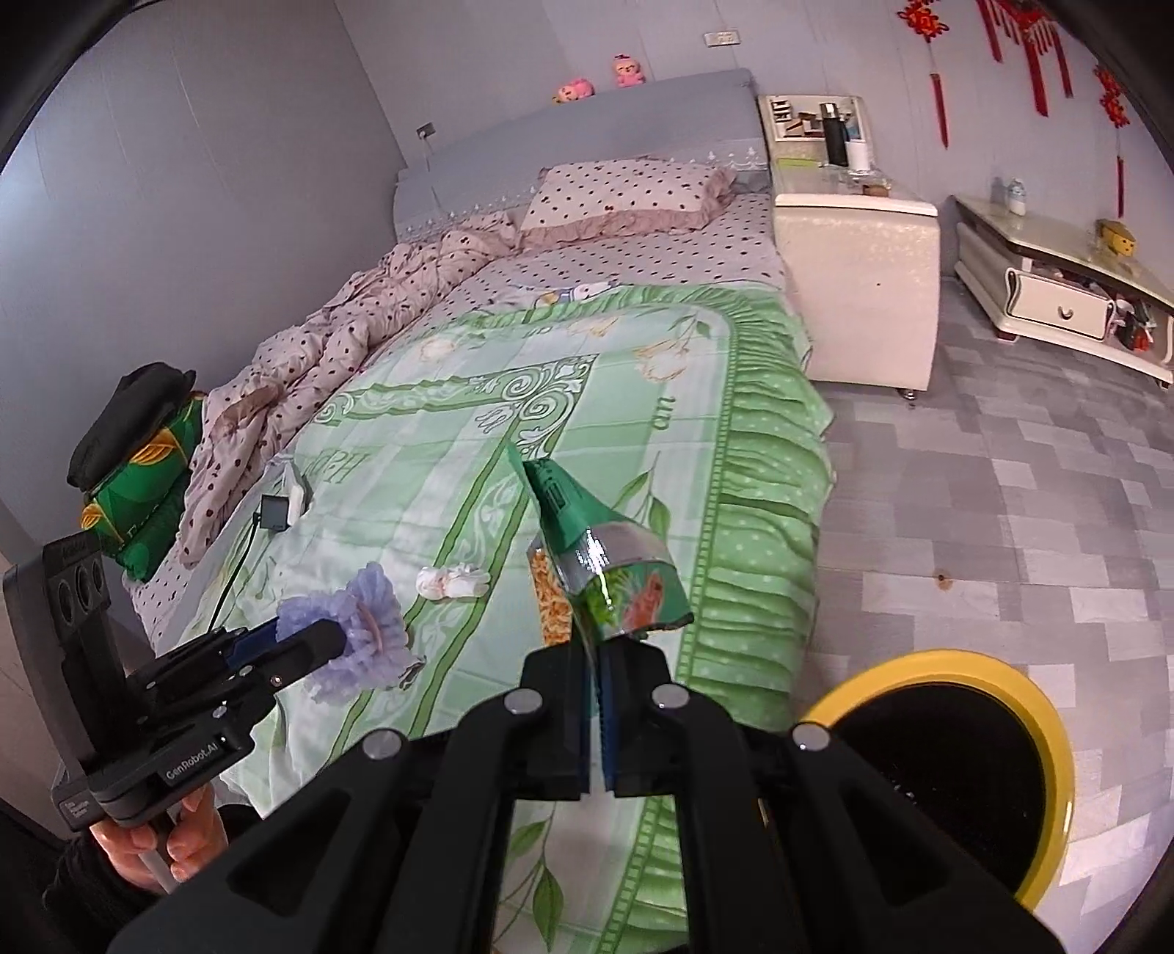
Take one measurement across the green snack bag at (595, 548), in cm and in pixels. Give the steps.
Real size ≈ 2.6 cm
Opposite edges: (554, 568), (643, 526)
Size in pixels = sqrt((643 - 554)^2 + (568 - 526)^2) = 98 px
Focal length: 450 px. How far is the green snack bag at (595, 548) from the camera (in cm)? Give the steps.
Depth = focal length * real size / size in pixels = 450 * 2.6 / 98 = 11.9 cm
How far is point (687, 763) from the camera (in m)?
0.065
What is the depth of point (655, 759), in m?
0.072
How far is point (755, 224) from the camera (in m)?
1.108
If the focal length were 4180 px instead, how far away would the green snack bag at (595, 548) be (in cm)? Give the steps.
Depth = focal length * real size / size in pixels = 4180 * 2.6 / 98 = 110.9 cm
